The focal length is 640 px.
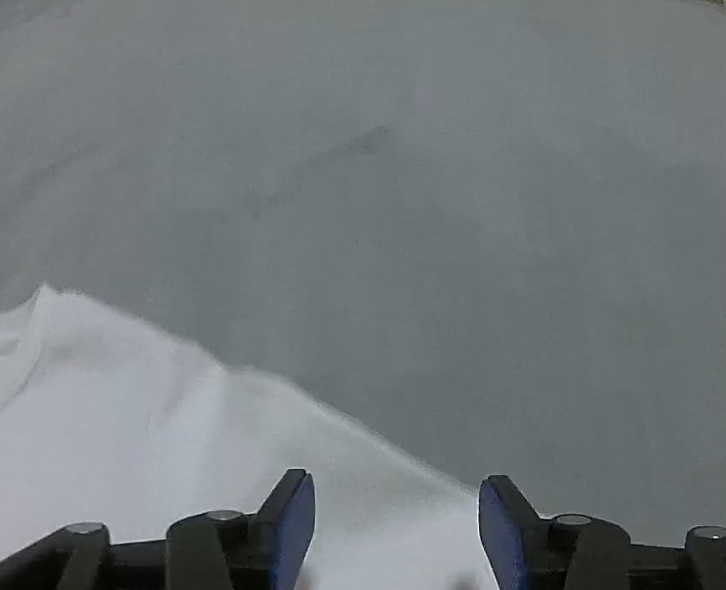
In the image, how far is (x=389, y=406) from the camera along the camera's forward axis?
0.831 ft

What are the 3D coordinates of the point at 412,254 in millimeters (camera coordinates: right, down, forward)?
(26, -21, 333)

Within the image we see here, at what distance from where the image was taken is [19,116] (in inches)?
18.32

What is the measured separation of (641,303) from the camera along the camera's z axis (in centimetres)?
31.1

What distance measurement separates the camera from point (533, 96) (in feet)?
1.696

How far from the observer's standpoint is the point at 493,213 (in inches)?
14.51

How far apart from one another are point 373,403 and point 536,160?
250 millimetres

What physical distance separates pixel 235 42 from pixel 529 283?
427 mm

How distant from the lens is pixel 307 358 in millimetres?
272

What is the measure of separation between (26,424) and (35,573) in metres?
0.169

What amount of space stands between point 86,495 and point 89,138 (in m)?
0.313

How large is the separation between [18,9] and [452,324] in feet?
2.727

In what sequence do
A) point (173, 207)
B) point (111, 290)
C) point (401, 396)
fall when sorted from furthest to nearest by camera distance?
point (173, 207), point (111, 290), point (401, 396)

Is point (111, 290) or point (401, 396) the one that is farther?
point (111, 290)

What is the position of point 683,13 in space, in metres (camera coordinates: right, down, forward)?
(0.534, -0.489, 0.908)

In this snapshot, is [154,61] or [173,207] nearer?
[173,207]

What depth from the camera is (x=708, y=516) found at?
21.3 centimetres

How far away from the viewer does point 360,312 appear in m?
0.296

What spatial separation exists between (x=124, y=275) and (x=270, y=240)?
0.080m

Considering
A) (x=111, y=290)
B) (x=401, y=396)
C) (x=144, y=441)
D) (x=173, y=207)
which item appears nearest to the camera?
(x=144, y=441)

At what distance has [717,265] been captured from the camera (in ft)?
1.131

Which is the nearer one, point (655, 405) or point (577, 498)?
point (577, 498)

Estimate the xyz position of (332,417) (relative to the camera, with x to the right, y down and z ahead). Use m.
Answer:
(-0.012, 0.046, 0.237)
